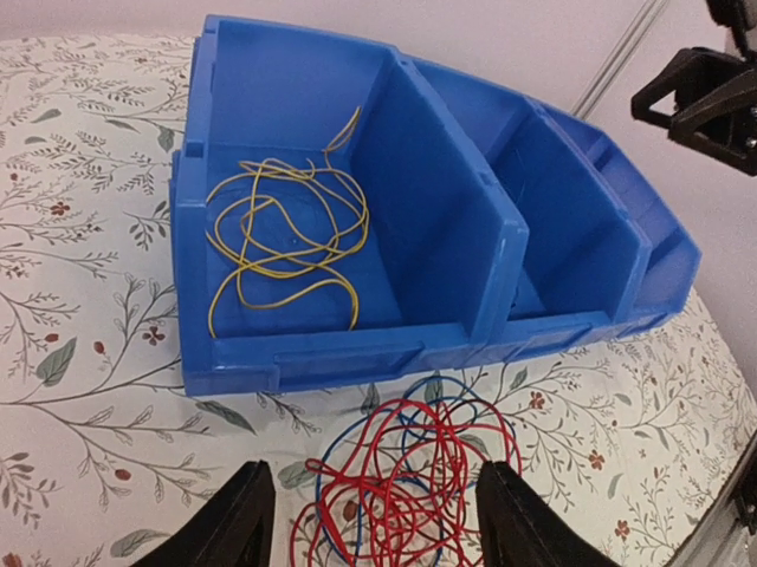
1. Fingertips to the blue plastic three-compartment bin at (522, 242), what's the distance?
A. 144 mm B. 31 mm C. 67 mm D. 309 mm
A
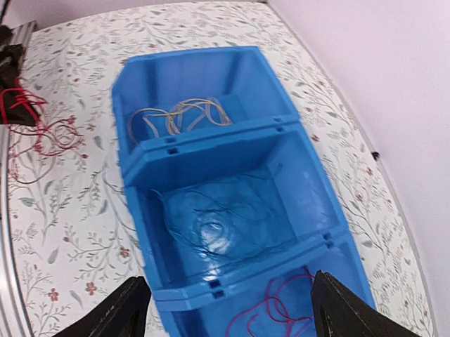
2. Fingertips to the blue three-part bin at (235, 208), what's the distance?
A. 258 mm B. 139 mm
A
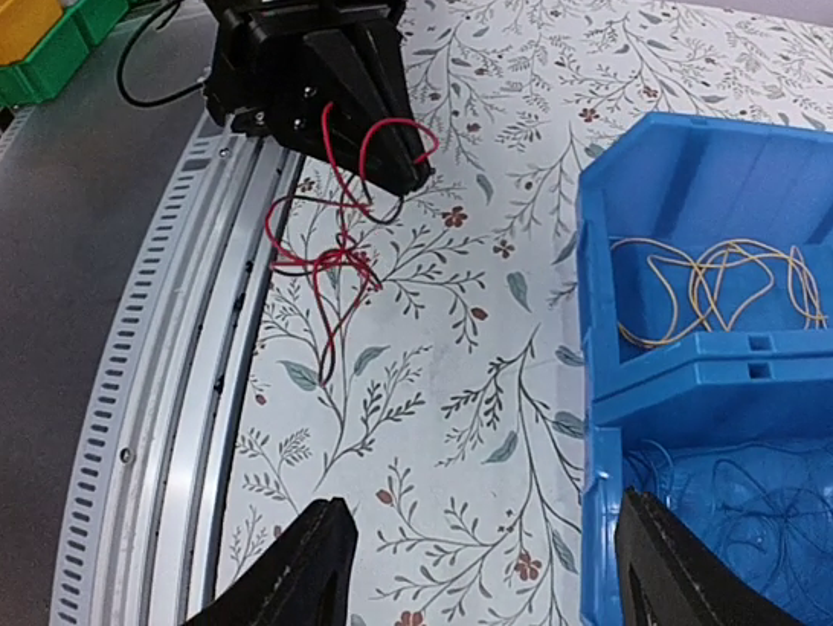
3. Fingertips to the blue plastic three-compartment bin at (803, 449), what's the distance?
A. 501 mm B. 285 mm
B
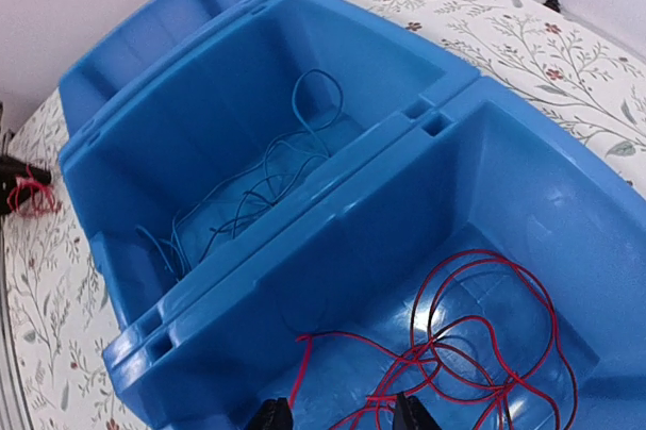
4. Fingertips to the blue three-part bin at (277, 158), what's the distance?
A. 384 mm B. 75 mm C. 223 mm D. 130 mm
C
